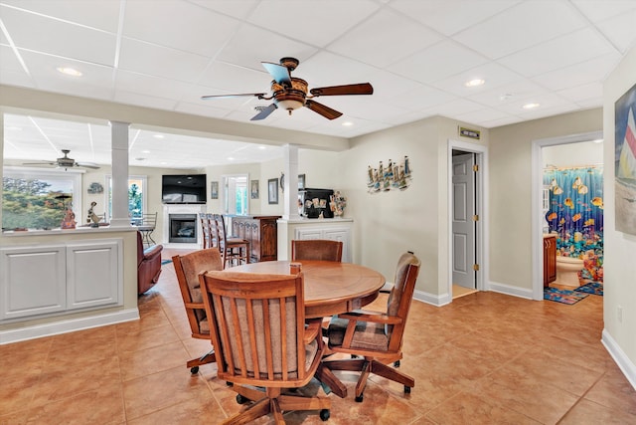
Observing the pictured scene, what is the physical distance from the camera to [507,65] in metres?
2.57

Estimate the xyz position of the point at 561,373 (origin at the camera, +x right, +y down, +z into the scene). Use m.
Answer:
(1.84, 1.21, 2.40)

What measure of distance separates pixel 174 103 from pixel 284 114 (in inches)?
49.3

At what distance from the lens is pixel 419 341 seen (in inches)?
116

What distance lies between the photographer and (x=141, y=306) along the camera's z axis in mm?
4062

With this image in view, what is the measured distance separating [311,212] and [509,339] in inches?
126

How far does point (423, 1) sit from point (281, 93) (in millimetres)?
1017

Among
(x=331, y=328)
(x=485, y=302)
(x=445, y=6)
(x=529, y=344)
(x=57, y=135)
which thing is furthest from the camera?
(x=57, y=135)

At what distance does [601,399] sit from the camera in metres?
2.08

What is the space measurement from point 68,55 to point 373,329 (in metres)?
2.99

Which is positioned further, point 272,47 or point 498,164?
point 498,164

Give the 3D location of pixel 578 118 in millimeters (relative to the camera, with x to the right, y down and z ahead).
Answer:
(3144, -1126, 3838)

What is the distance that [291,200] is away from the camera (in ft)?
16.1

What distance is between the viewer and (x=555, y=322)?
3.42 meters

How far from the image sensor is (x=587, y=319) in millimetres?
3482

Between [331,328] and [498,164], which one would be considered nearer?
[331,328]

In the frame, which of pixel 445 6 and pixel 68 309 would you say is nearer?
pixel 445 6

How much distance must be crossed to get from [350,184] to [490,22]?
3585mm

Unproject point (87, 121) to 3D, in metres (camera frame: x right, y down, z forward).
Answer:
(-2.53, -0.99, 3.50)

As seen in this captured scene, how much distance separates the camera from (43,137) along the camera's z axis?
17.5ft

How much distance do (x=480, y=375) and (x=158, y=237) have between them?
30.8 ft

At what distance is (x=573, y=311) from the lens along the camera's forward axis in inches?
149

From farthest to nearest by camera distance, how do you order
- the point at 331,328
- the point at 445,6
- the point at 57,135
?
the point at 57,135 → the point at 331,328 → the point at 445,6
